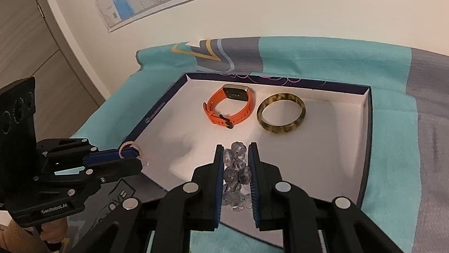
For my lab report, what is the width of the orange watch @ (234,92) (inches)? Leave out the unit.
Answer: 2.7
